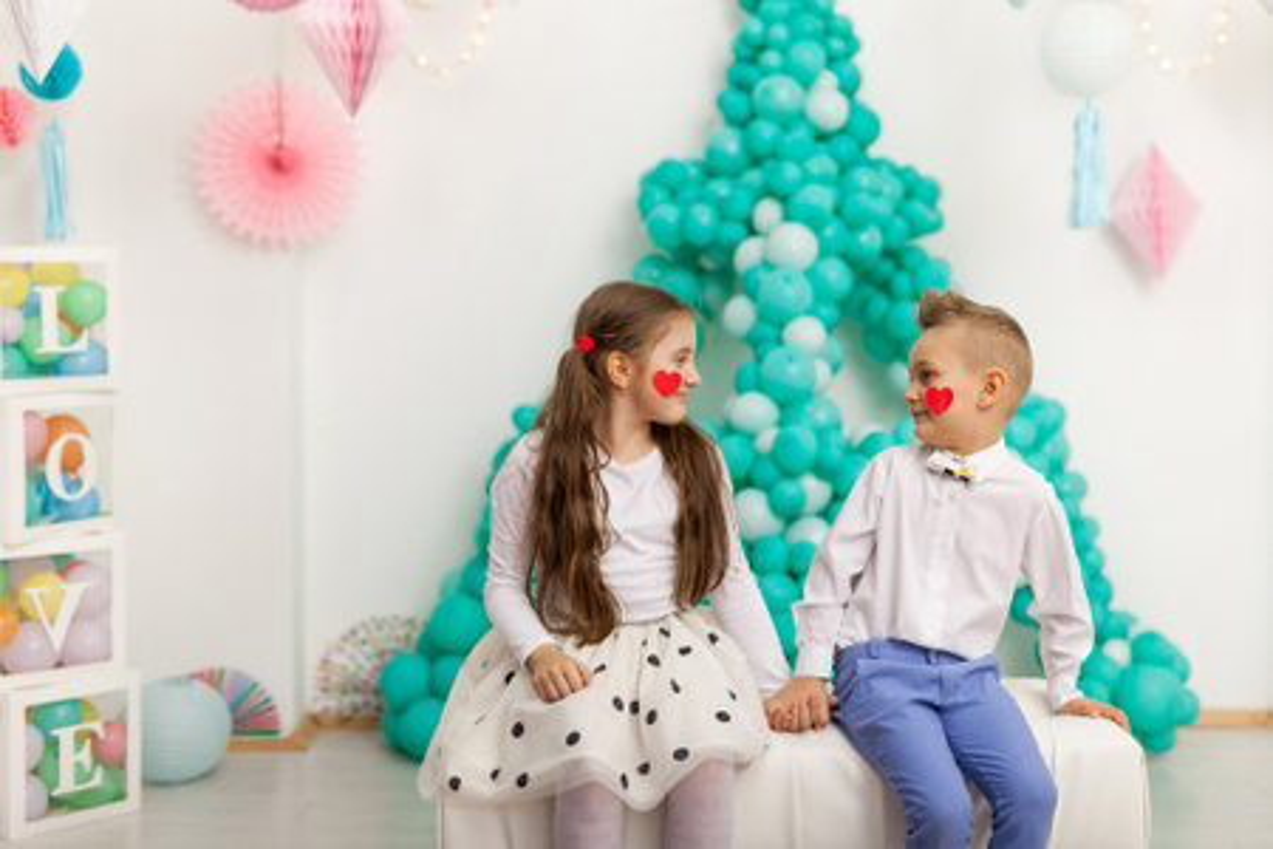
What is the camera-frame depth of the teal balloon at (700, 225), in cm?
342.3
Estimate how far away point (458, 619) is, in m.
3.451
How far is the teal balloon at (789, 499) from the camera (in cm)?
330.7
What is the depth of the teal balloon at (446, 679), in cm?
345.7
